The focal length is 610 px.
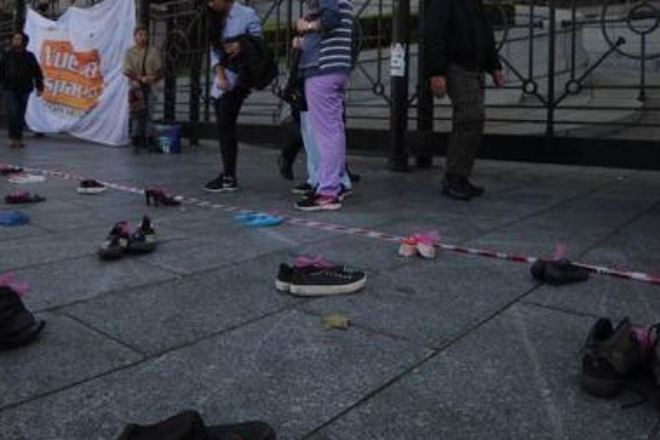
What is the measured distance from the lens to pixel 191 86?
9.40m

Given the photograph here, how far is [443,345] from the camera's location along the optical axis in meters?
2.33

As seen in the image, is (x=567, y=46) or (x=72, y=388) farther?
(x=567, y=46)

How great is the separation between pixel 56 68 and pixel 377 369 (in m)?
11.0

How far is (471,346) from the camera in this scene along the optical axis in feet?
7.59

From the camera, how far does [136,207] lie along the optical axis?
4.96m

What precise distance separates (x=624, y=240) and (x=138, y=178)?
479cm

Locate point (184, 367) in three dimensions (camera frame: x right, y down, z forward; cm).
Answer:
(-48, 46, 209)

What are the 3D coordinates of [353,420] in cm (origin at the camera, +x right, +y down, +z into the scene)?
(6, 52, 179)

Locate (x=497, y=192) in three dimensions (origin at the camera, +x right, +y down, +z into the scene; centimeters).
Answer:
(160, -31, 601)

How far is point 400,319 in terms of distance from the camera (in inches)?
101

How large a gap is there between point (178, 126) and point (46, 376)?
7905 millimetres

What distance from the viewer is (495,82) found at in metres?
5.56

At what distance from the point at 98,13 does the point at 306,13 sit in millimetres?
6445

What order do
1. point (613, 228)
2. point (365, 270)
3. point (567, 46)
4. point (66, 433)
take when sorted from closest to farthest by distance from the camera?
point (66, 433), point (365, 270), point (613, 228), point (567, 46)

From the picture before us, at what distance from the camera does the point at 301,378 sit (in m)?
2.04

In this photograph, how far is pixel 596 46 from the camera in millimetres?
14325

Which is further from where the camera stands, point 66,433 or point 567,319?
point 567,319

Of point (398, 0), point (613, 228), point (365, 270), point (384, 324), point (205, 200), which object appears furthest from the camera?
point (398, 0)

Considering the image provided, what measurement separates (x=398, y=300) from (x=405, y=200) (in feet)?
8.74

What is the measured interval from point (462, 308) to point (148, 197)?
312 centimetres

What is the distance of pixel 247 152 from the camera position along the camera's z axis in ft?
32.7
